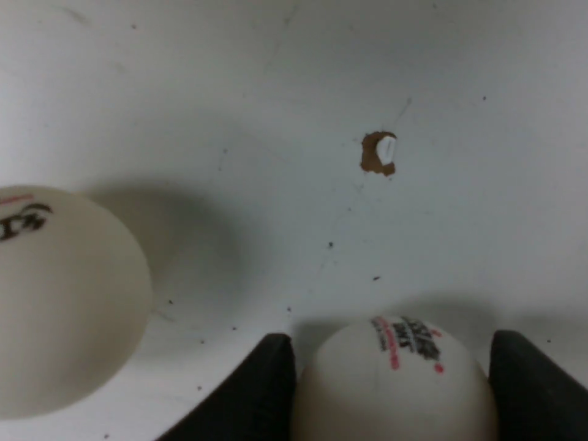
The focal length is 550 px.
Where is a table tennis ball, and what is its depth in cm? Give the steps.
Position in the image: (59, 276)
Edge pixels: (60, 190), (60, 407)
Span in pixels = 407 - 190 = 217 px
Physical span: about 3.5 cm
Depth = focal length * physical span / span in pixels = 550 * 3.5 / 217 = 8.9 cm
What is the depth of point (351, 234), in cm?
12.4
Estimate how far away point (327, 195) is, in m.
0.122
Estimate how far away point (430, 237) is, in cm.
12.7
